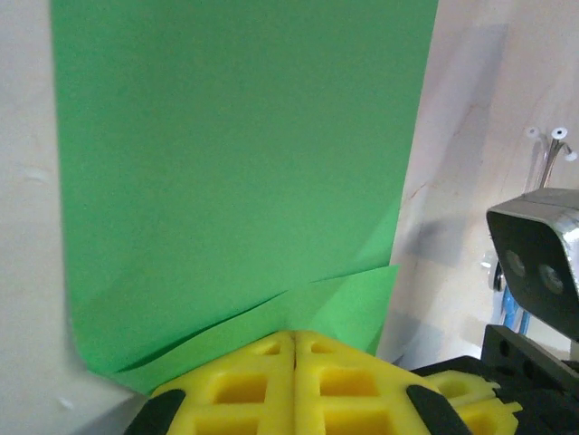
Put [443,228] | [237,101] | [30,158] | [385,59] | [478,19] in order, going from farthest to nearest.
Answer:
[443,228] → [478,19] → [385,59] → [237,101] → [30,158]

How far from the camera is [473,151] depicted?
0.18 m

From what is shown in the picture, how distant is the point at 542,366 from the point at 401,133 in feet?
0.32

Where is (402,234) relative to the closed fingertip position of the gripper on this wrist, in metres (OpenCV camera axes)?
(0.041, -0.028, 0.042)

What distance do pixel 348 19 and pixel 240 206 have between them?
0.05 meters

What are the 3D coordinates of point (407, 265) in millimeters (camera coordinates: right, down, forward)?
(48, 20, 146)

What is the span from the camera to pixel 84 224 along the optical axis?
0.05m

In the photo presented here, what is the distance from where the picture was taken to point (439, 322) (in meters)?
0.20

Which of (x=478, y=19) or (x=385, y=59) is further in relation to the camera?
(x=478, y=19)

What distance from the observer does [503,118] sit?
207mm

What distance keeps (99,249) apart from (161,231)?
10mm

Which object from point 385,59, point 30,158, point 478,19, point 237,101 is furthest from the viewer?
point 478,19

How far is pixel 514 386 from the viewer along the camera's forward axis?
0.12 m

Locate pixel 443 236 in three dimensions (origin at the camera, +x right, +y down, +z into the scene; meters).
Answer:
(0.075, 0.009, 0.172)

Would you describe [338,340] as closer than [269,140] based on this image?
No

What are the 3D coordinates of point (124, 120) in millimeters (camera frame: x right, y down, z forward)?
(-25, -15, 53)

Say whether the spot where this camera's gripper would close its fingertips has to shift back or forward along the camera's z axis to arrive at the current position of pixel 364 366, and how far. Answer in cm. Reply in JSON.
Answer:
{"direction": "back", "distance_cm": 2.3}

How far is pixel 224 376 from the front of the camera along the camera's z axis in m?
0.07

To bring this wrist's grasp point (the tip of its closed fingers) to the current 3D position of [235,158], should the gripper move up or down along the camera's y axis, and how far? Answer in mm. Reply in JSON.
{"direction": "up", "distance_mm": 46}

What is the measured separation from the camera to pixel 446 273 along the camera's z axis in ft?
0.62

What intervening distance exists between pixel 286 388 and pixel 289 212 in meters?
0.04

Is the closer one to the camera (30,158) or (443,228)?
(30,158)

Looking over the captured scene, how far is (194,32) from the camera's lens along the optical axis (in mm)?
59

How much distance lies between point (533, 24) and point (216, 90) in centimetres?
23.6

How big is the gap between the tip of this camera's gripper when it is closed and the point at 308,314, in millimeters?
10

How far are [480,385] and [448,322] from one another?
0.09 metres

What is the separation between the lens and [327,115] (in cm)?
8.8
